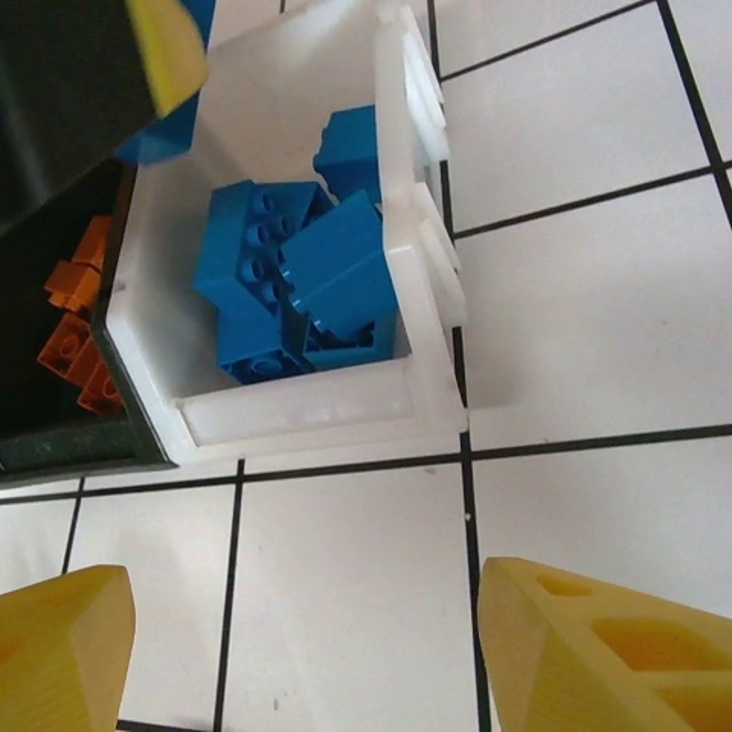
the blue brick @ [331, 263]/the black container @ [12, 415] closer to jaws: the blue brick
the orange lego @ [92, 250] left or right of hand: left
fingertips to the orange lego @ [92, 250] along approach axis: 10in
